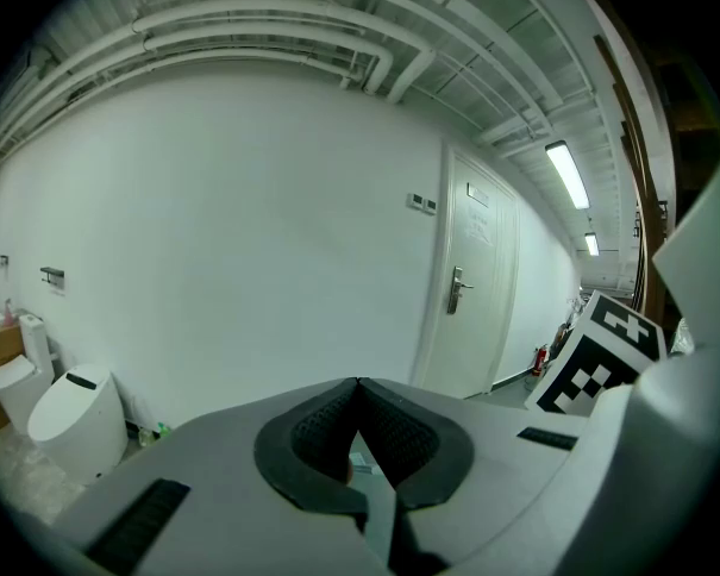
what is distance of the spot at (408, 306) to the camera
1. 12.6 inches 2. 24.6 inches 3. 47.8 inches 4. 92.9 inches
3

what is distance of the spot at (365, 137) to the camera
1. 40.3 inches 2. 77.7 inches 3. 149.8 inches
1

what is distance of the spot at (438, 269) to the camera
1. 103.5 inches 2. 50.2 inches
2

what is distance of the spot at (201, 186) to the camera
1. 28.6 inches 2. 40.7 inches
1

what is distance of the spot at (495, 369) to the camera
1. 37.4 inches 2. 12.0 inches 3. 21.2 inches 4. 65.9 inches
4

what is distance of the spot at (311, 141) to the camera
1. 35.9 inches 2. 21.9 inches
1

